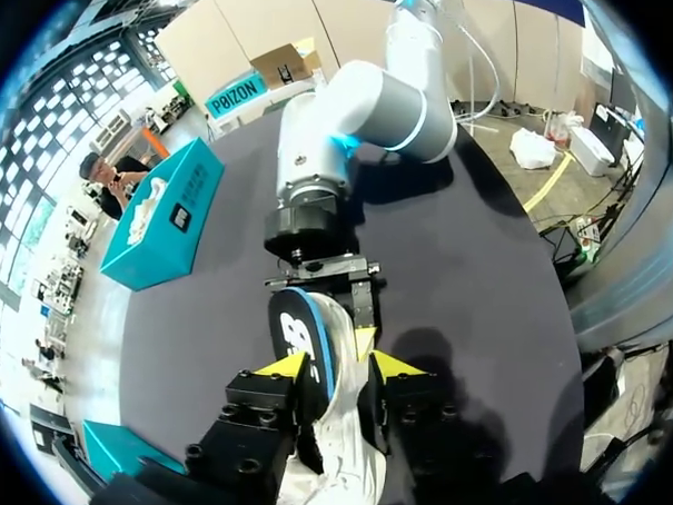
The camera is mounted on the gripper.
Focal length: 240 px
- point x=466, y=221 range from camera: 12.1 in
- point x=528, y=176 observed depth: 44.8 in
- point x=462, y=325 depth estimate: 9.6 in
